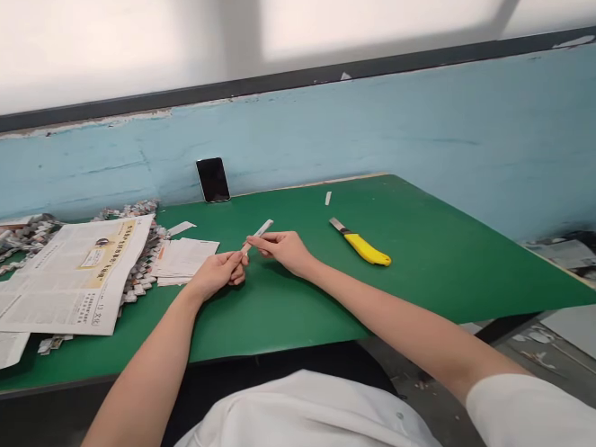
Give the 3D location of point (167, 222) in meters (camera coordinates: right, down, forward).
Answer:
(-0.359, -0.006, 0.721)

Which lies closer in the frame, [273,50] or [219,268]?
[219,268]

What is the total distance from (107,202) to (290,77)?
0.677 meters

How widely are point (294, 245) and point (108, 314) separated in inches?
14.89

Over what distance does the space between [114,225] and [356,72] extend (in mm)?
781

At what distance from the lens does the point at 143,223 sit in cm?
61.0

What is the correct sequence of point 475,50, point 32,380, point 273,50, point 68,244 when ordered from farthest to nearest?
point 475,50
point 273,50
point 68,244
point 32,380

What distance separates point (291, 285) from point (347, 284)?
113mm

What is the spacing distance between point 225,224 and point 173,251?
17.9cm

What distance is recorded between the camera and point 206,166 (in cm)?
79.4

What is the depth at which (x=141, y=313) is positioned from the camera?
455 millimetres

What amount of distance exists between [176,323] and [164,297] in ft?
0.444

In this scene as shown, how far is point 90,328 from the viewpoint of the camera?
0.397m

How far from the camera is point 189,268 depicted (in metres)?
0.568

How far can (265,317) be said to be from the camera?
48.0 centimetres

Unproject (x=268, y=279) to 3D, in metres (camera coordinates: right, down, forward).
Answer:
(-0.059, 0.149, 0.552)

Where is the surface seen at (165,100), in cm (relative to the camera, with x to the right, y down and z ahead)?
(-31.4, -39.1, 64.4)

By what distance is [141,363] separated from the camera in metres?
0.324

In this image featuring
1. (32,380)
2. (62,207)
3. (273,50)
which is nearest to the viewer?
(32,380)

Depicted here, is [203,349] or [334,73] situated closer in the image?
[203,349]

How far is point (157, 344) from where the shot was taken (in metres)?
0.349

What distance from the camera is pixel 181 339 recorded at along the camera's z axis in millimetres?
375
